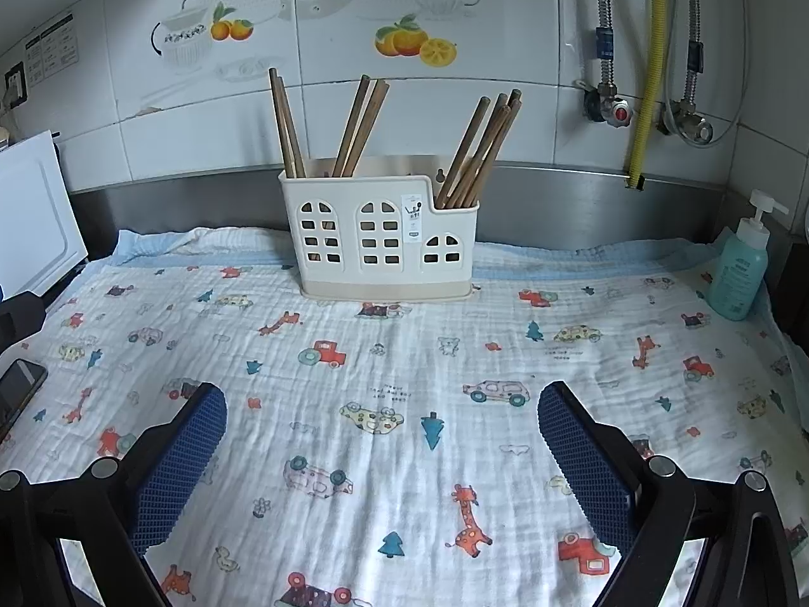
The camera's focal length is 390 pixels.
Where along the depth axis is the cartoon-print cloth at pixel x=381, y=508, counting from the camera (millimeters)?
225
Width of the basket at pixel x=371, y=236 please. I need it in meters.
0.186
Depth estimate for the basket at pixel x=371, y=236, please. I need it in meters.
0.382
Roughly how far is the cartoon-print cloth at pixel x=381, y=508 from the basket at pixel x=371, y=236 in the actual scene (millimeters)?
248
